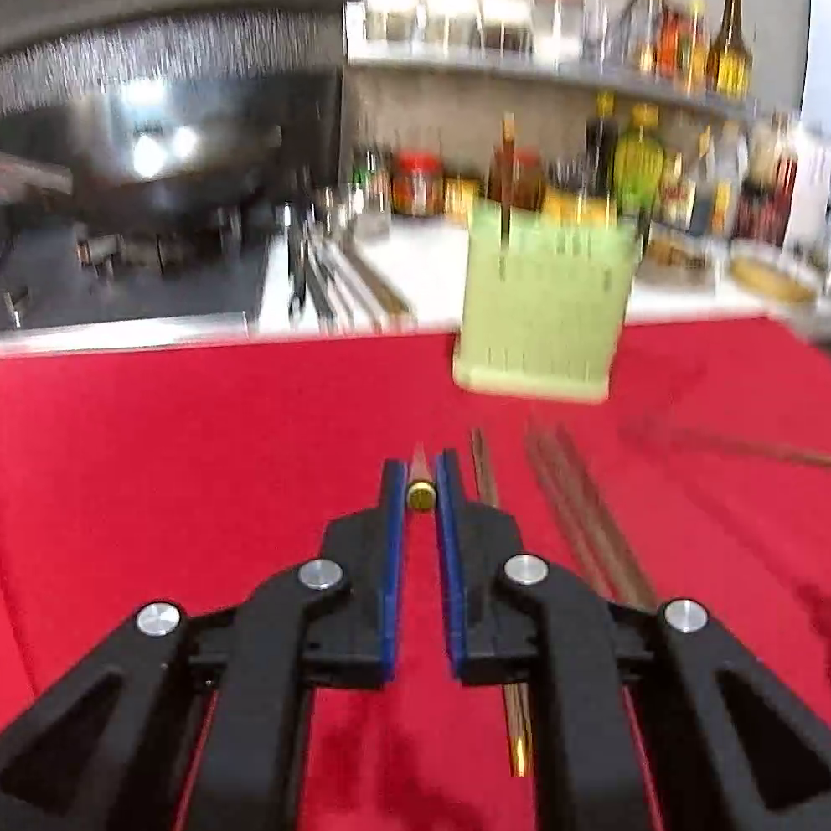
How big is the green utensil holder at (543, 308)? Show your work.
Physical size ~ 15.8 cm
Edges: (526, 396), (556, 223)
Size in the image = sqrt((556 - 526)**2 + (396 - 223)**2) = 176 px
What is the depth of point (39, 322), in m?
0.48
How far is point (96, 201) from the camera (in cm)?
46.2
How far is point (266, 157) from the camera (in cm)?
60.2
